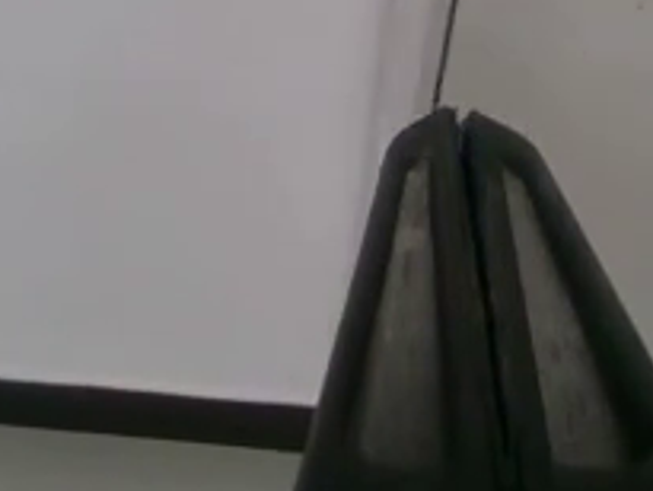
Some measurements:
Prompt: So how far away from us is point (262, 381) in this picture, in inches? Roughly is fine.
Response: Point (262, 381) sits about 41 inches away.

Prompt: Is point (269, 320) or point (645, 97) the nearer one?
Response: Should be point (645, 97).

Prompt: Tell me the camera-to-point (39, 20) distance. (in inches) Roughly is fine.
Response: The depth is 30 inches.

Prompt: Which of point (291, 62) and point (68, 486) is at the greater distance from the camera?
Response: Point (68, 486).

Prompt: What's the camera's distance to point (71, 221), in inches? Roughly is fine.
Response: I'd say 36 inches.

